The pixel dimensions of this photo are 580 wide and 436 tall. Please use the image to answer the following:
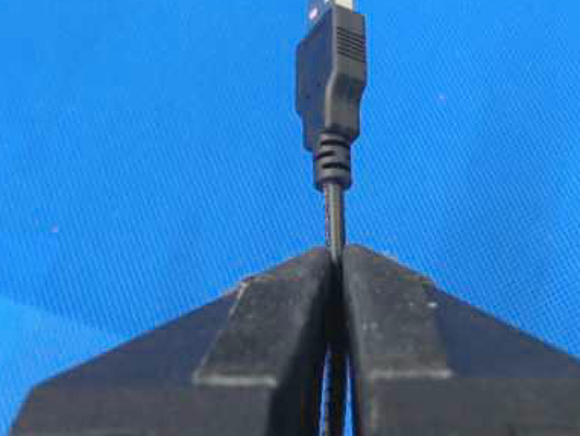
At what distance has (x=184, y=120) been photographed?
25.3cm

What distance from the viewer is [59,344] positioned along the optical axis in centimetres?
22.7

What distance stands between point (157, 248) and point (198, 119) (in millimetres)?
37

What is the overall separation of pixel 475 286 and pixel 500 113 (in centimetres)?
4.7

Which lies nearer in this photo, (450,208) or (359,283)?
(359,283)

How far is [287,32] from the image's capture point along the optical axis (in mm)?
263

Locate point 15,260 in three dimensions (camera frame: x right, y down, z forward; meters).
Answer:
(-0.065, 0.010, 0.237)

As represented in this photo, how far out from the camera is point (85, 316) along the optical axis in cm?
23.0

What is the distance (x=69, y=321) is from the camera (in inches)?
9.05

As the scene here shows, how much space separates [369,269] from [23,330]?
12.0cm

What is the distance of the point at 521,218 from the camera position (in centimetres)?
22.9

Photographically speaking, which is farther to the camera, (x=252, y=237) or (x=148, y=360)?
(x=252, y=237)

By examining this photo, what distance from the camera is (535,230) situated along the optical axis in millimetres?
227

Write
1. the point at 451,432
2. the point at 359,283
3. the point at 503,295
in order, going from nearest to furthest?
the point at 451,432, the point at 359,283, the point at 503,295

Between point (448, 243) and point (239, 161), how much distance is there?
0.186 feet

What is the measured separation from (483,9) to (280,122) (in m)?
0.061

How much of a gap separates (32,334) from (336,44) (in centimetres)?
11.3

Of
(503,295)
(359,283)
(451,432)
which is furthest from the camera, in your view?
(503,295)

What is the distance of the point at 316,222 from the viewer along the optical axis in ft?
0.782

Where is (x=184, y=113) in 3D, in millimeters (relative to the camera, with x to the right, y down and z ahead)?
(-27, -27, 254)

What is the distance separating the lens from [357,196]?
0.768ft

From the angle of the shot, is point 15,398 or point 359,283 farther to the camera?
point 15,398

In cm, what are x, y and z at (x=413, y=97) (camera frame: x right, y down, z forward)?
(3.1, -3.0, 24.4)
